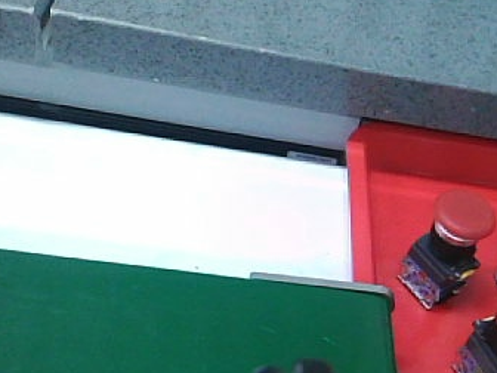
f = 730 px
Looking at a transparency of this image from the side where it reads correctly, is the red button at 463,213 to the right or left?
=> right
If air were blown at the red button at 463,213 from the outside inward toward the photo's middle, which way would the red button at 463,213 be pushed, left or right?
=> left
